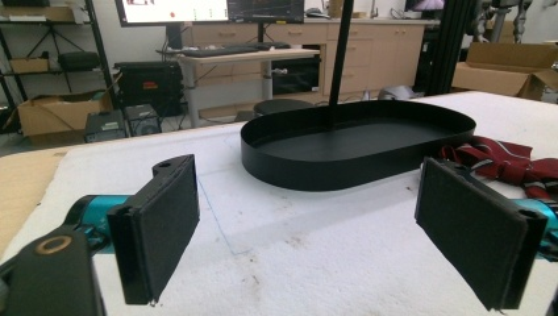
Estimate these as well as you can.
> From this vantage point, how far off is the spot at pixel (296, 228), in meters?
0.212 m.
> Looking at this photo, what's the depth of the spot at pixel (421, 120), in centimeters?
42.9 cm.
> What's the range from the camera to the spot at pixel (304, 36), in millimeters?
2727 mm.
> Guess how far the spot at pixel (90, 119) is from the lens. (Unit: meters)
1.474 m.
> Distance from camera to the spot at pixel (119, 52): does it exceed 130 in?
No.
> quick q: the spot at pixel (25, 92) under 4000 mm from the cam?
Yes.
